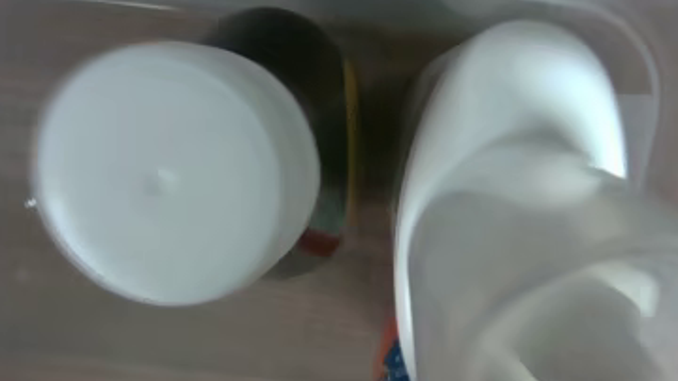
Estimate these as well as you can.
<question>Planning a pinch grasp on the white cap at (176, 166): how wide is it? A rough figure will do.</question>
<answer>3 centimeters</answer>
<question>Say the depth of the white cap at (176, 166). A rough figure will do.</question>
<answer>7 centimeters</answer>
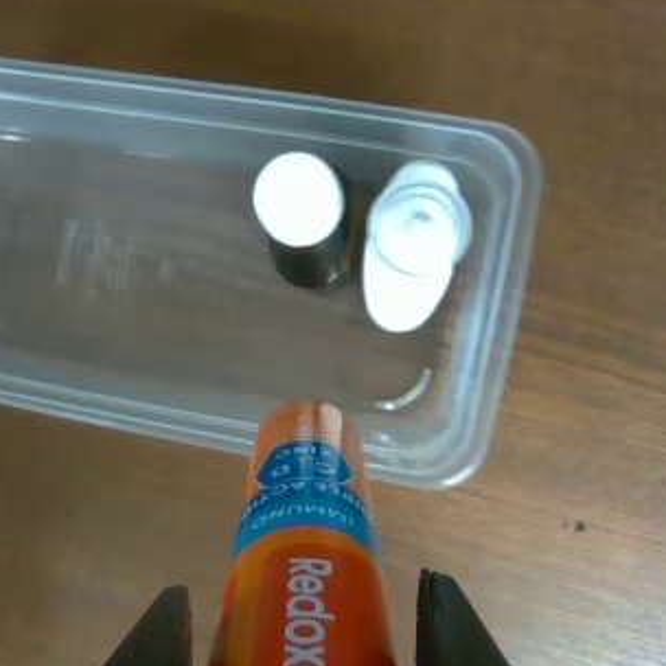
<question>Say the depth of the white cap at (419, 215). A rough figure will do.</question>
<answer>24 centimeters</answer>
